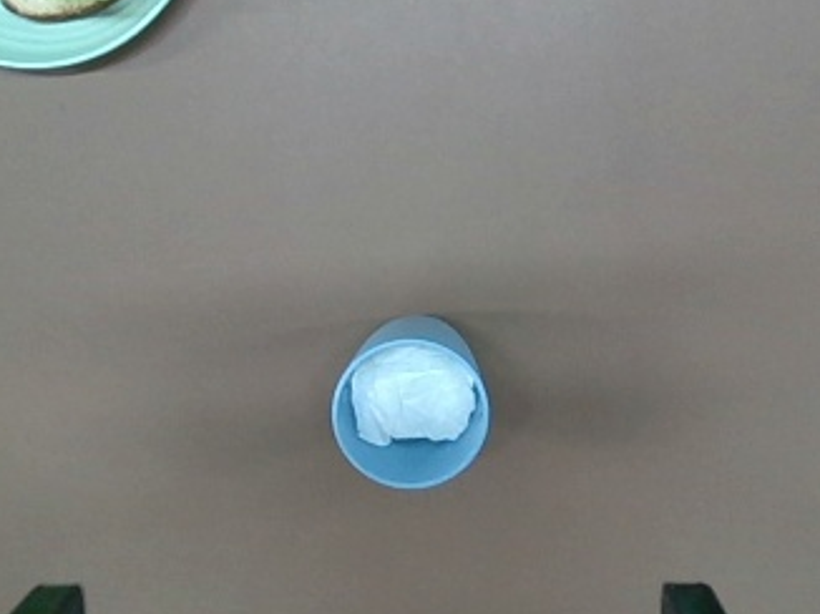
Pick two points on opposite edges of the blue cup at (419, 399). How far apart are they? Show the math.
True span ~ 8.5 cm
Opposite edges: (354, 465), (470, 349)
Span in the image = sqrt((470 - 354)**2 + (465 - 349)**2) = 164 px
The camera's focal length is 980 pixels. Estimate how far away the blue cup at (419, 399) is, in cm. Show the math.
Depth = focal length * true span / span in the image = 980 * 8.5 / 164 = 50.8 cm
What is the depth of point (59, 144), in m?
0.574
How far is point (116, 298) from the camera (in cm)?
58.8
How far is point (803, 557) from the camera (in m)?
0.610
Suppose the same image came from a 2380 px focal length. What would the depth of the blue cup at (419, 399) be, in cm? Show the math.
Depth = focal length * true span / span in the image = 2380 * 8.5 / 164 = 123.4 cm
